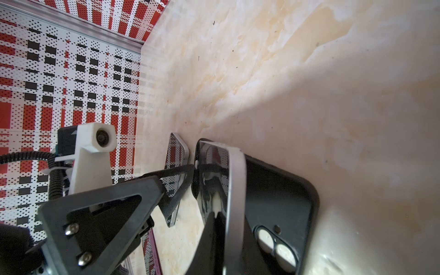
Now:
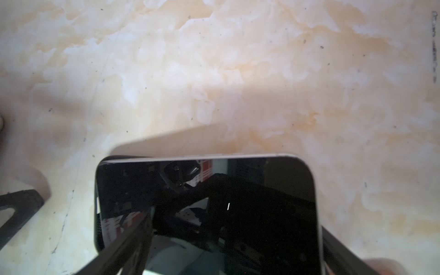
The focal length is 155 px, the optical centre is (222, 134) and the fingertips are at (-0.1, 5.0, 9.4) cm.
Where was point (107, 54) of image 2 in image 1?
[240, 101]
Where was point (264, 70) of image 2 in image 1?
out of view
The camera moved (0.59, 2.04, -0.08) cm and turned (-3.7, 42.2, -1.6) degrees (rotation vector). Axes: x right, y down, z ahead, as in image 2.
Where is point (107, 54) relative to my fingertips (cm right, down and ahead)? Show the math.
Same point in image 1: (240, 101)
Lens distortion: small
With the camera's turn undone = (240, 101) rotated by (3.7, -42.2, 1.6) degrees = (112, 80)
Disparity in y = 80 − 54 = 26 px
Pixels from centre = 80 − 134 = -54 px
Depth = (focal length × move down − pixels from centre × move ahead) ÷ disparity = (155 × 2.04 − (-54) × (-0.08)) ÷ 26 = (316.2 − 4.32) ÷ 26 = 311.88 ÷ 26 = 12.0 cm
Right of the camera ≈ -9.0 cm
Down from the camera ≈ -5.8 cm
From the fingertips = (right, down, depth) − fingertips = (-9.0, -5.8, 12.0) − (-0.1, 5.0, 9.4) = (-8.9, -10.8, 2.6) cm
Between the fingers? no
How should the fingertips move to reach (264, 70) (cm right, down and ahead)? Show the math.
Same point in image 1: out of view, so can't triangulate
Depth by eye ≈ 11.1 cm
Right of the camera ≈ 3.0 cm
Down from the camera ≈ -4.3 cm
From the fingertips = (right, down, depth) − fingertips = (3.0, -4.3, 11.1) − (-0.1, 5.0, 9.4) = (3.1, -9.3, 1.7) cm
Between the fingers? no
